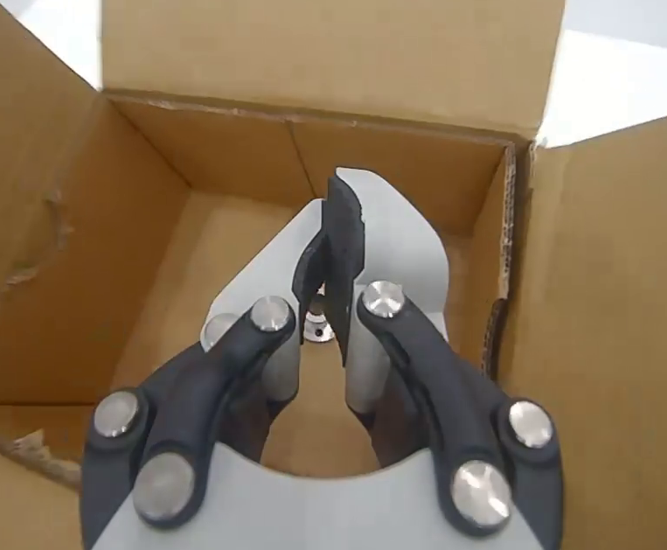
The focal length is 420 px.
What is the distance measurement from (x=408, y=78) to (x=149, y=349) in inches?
12.94

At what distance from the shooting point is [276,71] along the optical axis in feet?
0.812

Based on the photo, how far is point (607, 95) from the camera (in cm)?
39.4

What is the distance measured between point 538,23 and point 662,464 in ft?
0.685

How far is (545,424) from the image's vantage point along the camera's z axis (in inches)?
2.87

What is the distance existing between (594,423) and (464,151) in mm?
157

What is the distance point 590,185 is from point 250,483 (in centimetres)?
20.6

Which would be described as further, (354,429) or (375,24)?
(354,429)

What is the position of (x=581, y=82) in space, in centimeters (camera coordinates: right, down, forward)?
(26.1, -19.9, 40.2)

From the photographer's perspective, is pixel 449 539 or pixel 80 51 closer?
pixel 449 539

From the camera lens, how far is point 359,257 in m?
0.100

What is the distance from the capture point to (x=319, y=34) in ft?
0.766

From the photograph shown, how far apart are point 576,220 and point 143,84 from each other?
0.942ft

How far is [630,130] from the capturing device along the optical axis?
0.624ft

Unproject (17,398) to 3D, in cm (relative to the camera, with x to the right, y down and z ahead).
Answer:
(-21.3, 8.3, 28.8)

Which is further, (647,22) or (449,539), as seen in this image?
(647,22)

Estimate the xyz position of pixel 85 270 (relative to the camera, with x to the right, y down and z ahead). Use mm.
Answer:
(-195, -3, 326)

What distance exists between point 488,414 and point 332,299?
5.1 cm

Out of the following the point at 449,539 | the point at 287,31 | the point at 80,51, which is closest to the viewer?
the point at 449,539

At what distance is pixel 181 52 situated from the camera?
262 mm

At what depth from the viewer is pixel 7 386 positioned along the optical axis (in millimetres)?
280

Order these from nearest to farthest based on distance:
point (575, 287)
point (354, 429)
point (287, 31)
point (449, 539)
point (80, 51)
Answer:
point (449, 539)
point (575, 287)
point (287, 31)
point (354, 429)
point (80, 51)

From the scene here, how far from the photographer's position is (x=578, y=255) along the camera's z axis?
0.196 meters
